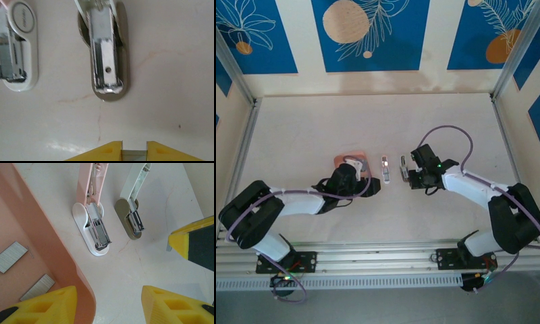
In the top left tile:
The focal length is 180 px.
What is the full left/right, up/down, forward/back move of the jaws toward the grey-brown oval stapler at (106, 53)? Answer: Left 0.018 m; up 0.039 m; forward 0.043 m
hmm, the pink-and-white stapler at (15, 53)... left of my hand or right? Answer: Left
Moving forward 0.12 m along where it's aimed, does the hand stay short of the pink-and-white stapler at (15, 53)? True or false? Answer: False
